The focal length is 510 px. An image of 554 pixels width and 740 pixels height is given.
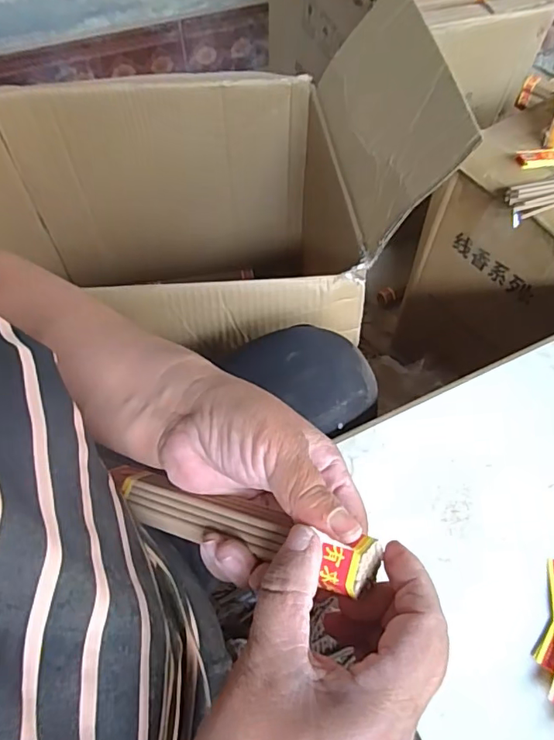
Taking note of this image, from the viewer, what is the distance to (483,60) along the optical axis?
0.861 m

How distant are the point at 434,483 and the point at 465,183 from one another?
481mm

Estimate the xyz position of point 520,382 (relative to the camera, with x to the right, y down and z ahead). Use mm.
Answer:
(227, 17, 454)

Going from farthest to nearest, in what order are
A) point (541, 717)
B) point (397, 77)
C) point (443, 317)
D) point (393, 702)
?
point (443, 317), point (397, 77), point (541, 717), point (393, 702)

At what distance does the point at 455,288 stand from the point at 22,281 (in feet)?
2.169

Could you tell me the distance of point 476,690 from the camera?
0.324m

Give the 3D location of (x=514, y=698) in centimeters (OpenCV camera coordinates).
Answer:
(16.7, 23.2, 31.9)

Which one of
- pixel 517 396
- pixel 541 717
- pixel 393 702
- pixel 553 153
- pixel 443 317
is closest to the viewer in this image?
pixel 393 702

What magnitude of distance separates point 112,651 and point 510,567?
305mm

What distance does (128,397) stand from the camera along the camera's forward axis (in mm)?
266

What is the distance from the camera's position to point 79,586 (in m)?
0.186

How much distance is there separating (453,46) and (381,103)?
0.355 m

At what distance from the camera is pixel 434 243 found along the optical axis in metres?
0.799

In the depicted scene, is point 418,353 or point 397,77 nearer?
point 397,77

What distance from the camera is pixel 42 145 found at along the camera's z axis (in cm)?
74.9

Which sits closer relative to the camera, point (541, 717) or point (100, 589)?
point (100, 589)

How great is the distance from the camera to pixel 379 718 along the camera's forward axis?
150 mm

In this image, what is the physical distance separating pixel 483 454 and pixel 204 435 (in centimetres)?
28.2

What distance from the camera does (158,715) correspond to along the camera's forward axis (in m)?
0.197

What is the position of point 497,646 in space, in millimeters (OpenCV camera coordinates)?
(162, 204, 338)

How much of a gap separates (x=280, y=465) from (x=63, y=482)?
0.084m

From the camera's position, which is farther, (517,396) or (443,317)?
(443,317)

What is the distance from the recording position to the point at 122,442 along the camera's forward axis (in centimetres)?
27.0
